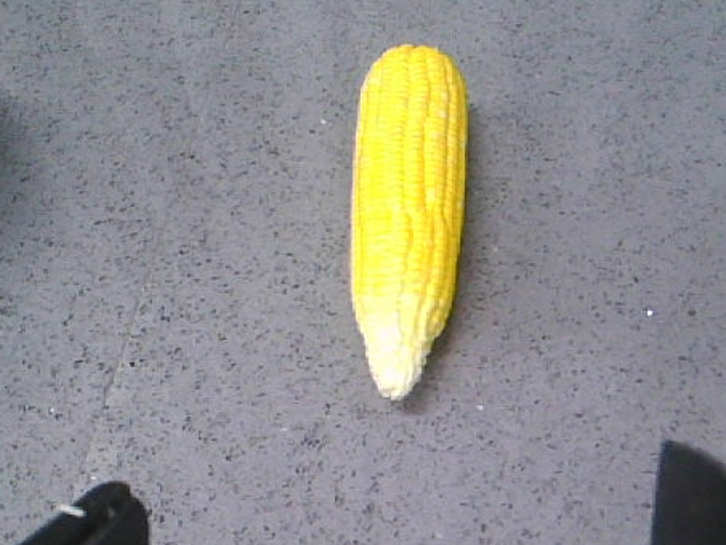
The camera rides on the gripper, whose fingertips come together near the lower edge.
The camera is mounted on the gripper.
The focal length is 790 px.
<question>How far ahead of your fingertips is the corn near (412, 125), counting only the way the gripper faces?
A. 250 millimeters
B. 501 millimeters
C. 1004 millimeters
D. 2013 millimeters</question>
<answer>A. 250 millimeters</answer>
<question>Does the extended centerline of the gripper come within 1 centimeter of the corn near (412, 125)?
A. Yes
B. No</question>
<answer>B. No</answer>
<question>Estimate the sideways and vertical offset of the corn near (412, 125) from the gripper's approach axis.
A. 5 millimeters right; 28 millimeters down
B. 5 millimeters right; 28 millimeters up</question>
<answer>B. 5 millimeters right; 28 millimeters up</answer>
